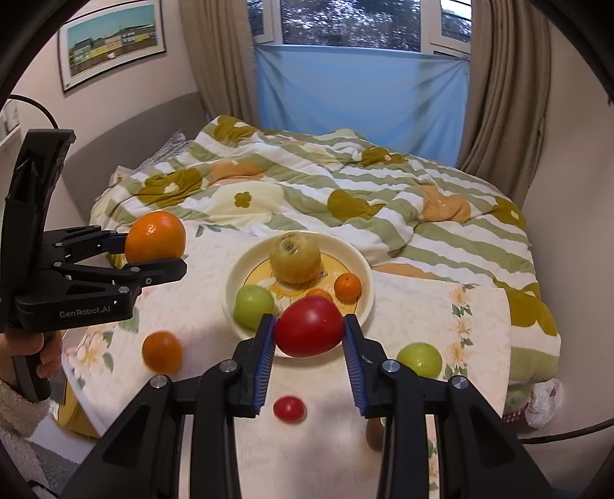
(1) Pixel <375, 65> to pixel <213, 212>, how far? Use m. Leave out the unit.
Solution: 1.187
(2) Work out how far pixel <375, 65> is from the camera's viewpoint. Use m. Leave out the unit.
Solution: 0.946
(3) Am I right that pixel <398, 329> is closer to the camera than pixel <132, 145>, or not?
Solution: Yes
(4) Looking at this photo, what's the depth of pixel <342, 294>? Use m. Leave out the unit.
Solution: 0.301
(5) More than 0.14 meters between the camera and pixel <343, 293>?
Solution: Yes
(6) What's the camera depth reading for pixel <321, 326>? Use m. Leave out the unit.
Solution: 0.106
(7) Depth estimate for pixel <213, 212>, please. Use m. Leave out the unit.
Solution: 0.786
